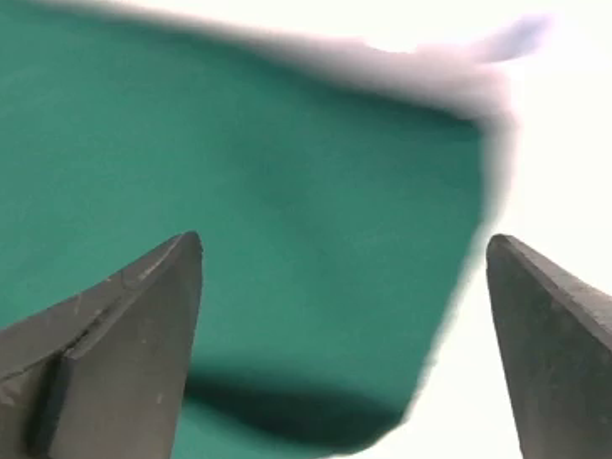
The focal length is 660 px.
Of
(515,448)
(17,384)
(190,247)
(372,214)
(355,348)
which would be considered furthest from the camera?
(515,448)

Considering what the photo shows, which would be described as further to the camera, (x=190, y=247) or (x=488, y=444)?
(x=488, y=444)

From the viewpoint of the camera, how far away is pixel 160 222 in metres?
0.23

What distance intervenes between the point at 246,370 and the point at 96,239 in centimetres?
8.0

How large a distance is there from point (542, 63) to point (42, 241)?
18.4 cm

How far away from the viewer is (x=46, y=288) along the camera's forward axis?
267 millimetres

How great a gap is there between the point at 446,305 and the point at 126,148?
116mm

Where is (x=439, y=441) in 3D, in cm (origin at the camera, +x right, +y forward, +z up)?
(5.7, 28.7, -9.0)

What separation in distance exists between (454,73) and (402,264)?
70 millimetres

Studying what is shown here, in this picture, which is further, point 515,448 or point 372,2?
point 515,448

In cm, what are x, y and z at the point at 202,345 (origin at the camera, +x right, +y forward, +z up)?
(-4.0, 26.7, -4.5)

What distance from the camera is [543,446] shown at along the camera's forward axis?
108mm

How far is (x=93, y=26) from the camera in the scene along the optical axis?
0.18 m

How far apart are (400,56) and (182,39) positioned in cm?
5.8

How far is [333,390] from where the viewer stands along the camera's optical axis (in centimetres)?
27.1

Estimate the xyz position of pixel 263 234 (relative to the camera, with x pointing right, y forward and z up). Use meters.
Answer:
(-0.014, 0.219, -0.001)

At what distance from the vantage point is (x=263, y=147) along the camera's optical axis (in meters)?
0.20

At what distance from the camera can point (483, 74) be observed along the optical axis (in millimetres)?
166

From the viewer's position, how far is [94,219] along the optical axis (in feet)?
0.76

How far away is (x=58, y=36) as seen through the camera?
183 mm

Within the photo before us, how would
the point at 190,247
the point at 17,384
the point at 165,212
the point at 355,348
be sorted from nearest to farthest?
the point at 17,384 → the point at 190,247 → the point at 165,212 → the point at 355,348

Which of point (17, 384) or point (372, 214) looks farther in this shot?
point (372, 214)
